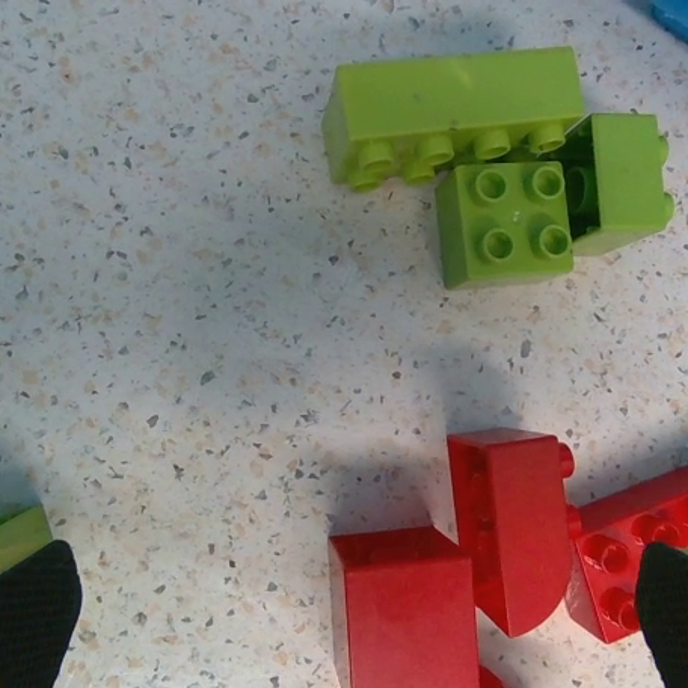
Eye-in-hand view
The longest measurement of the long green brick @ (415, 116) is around 6.9 centimetres.
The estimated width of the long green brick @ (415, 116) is 2.7 centimetres.
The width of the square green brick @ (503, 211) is 3.5 centimetres.
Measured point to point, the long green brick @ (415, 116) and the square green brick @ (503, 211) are 3.6 centimetres apart.
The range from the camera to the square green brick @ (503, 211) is 16.0 centimetres.
